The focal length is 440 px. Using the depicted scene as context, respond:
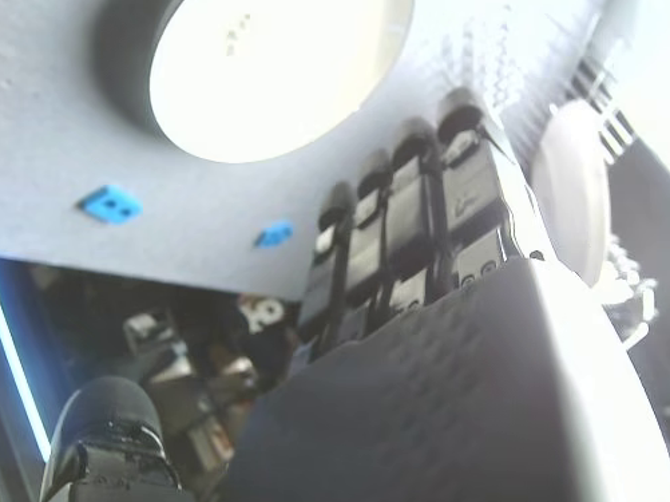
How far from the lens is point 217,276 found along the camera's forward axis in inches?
25.30

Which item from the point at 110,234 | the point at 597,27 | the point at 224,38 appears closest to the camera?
the point at 224,38

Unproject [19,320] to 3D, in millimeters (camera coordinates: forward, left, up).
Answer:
(586, 418, -92)

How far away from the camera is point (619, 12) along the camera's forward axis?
0.517 meters

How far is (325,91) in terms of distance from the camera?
14.44 inches

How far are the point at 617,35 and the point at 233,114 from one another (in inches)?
19.43

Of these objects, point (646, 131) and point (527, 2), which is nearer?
point (527, 2)

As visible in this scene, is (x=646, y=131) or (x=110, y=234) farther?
(x=646, y=131)

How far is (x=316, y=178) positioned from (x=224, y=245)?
0.475ft

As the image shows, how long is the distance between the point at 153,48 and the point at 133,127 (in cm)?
9.1

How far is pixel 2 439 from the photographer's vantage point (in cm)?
48.4

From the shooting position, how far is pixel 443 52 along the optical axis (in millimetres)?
433

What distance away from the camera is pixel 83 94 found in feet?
0.879

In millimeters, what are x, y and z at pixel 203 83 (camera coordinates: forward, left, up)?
(309, 90, 114)

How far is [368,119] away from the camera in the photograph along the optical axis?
470 millimetres

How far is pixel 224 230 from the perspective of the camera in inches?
20.50

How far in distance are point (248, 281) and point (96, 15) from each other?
1.740 ft

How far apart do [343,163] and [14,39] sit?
353 mm

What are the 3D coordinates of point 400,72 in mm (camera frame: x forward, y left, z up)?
(427, -63, 170)

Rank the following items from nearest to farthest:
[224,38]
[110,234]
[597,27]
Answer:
[224,38] → [110,234] → [597,27]

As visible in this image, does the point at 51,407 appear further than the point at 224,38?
Yes

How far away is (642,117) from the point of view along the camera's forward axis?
579 millimetres

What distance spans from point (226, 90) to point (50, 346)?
48.6 cm
